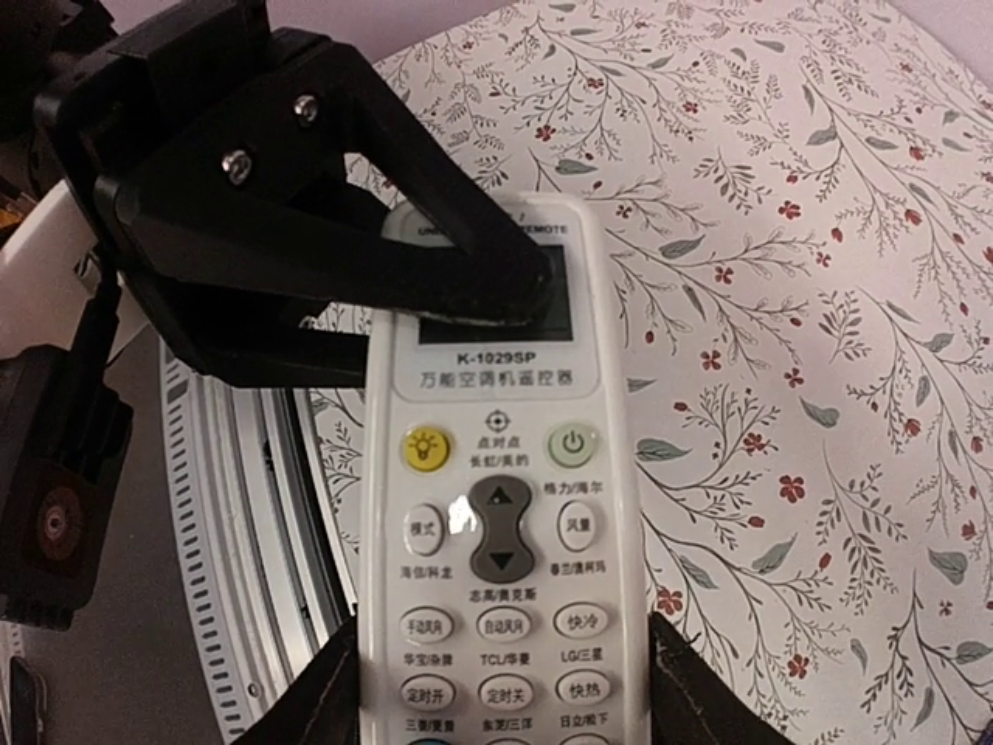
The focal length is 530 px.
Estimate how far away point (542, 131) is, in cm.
41.6
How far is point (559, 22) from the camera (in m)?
0.47
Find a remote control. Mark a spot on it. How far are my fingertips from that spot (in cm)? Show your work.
Where the fingertips would meet: pixel (505, 640), depth ≈ 9.3 cm
Remote control: pixel (505, 627), depth ≈ 8.0 cm
Ahead = object depth − fingertip depth = 8.0 − 9.3 = -1.3 cm
Right of the fingertips ≈ 0.0 cm
Down from the fingertips ≈ -1.0 cm
Distance = √(ahead² + right² + down²) = √((-1.3)² + 0.0² + (-1.0)²) = 1.6 cm
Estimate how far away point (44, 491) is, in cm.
7.2
